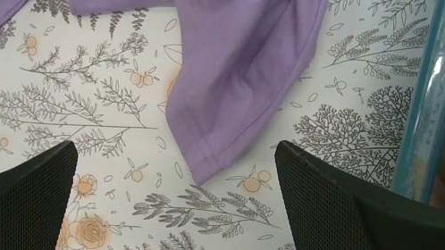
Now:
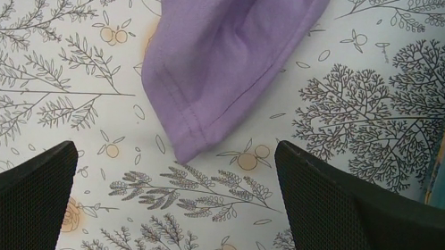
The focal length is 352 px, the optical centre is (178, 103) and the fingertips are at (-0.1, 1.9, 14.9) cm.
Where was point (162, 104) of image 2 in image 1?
[181, 135]
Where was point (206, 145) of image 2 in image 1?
[219, 169]
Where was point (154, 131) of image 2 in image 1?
[174, 159]
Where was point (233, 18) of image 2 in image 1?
[240, 67]
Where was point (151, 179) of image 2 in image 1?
[170, 200]
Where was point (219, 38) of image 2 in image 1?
[229, 83]
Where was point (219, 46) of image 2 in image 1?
[229, 89]
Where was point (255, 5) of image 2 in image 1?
[256, 57]
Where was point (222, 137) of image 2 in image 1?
[232, 162]
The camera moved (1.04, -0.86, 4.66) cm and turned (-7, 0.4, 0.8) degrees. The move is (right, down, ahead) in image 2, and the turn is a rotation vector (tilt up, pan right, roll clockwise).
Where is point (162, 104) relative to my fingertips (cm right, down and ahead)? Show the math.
Same point in image 1: (181, 135)
Lens distortion: small
With the camera's turn undone = (181, 135) rotated by (7, -0.4, -0.8) degrees = (179, 92)
Parallax in x = 179 - 162 = 17 px
Pixels from centre = 179 - 178 = 1 px
Depth = (focal length · move right - pixels from centre · move ahead) / parallax = (352 · 1.04 - 1 · 4.66) / 17 = (366.08 - 4.66) / 17 = 361.42 / 17 = 21.3 cm
Right of the camera = (x - centre x) · depth / focal length = (162 - 178) · 21.3 / 352 = -1.0 cm
Down from the camera = (y - centre y) · depth / focal length = (104 - 103) · 21.3 / 352 = 0.1 cm
From the fingertips = (right, down, depth) - fingertips = (-1.0, 0.1, 21.3) - (-0.1, 1.9, 14.9) = (-0.9, -1.8, 6.4) cm
If I closed now, would that point be between the fingertips? no
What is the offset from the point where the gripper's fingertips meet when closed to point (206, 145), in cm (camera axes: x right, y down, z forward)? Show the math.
Same point in image 1: (219, 169)
Lens distortion: small
With the camera's turn undone = (219, 169) rotated by (7, -0.4, -0.8) degrees = (217, 125)
Parallax in y = 125 - 145 = -20 px
Pixels from centre = 125 - 103 = 22 px
Depth = (focal length · move down - pixels from centre · move ahead) / parallax = (352 · (-0.86) - 22 · 4.66) / (-20) = (-302.72 - 102.52) / (-20) = -405.24 / (-20) = 20.3 cm
Right of the camera = (x - centre x) · depth / focal length = (206 - 178) · 20.3 / 352 = 1.6 cm
Down from the camera = (y - centre y) · depth / focal length = (145 - 103) · 20.3 / 352 = 2.4 cm
From the fingertips = (right, down, depth) - fingertips = (1.6, 2.4, 20.3) - (-0.1, 1.9, 14.9) = (1.7, 0.5, 5.4) cm
If I closed now, would that point be between the fingertips? no
